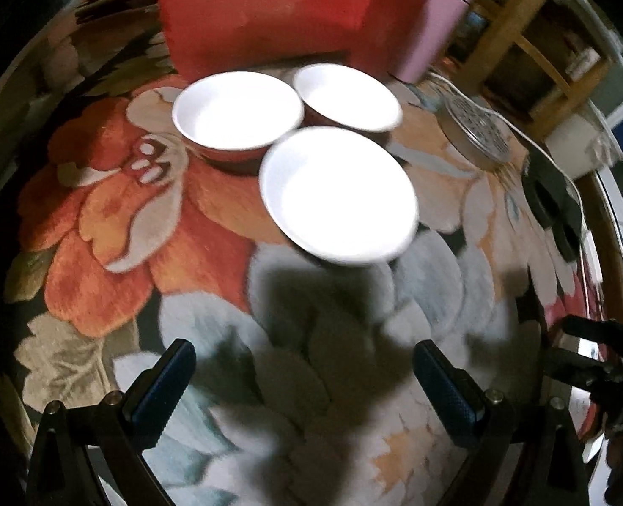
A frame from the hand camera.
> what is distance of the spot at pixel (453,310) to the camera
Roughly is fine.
roughly 22 cm
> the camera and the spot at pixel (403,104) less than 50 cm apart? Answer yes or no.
yes
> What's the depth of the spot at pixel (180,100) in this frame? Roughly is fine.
roughly 17 cm
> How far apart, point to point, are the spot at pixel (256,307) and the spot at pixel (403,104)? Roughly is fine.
roughly 34 cm
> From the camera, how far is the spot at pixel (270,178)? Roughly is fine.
roughly 17 cm
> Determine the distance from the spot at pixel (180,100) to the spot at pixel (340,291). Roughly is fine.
roughly 21 cm
